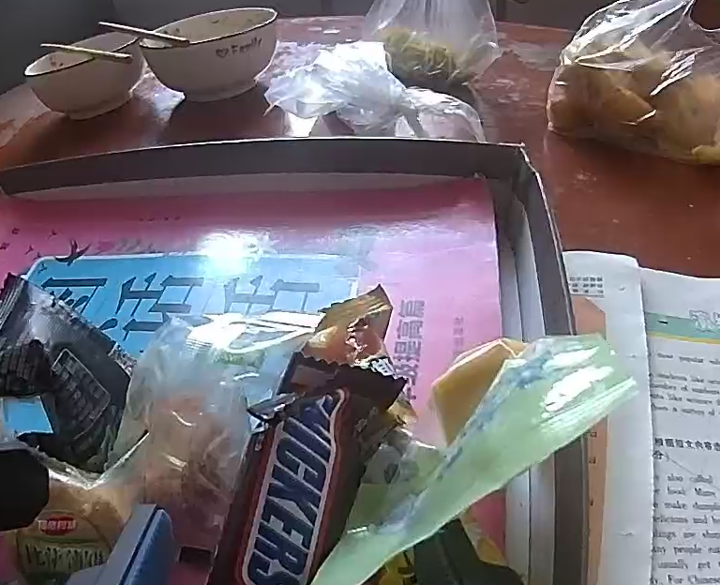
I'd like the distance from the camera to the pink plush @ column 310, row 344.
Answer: This photo doesn't show any pink plush.
Find the depth of the pale green packet @ column 492, row 444.
Answer: approx. 4.4 inches
how far apart the surface at column 207, row 155 and the surface at column 109, row 114
Answer: approx. 9.5 inches
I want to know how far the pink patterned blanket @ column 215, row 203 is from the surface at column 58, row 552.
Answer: No pink patterned blanket in view, so I can't say.
Camera-to-surface at column 50, row 136 range?
Answer: approx. 17.4 inches
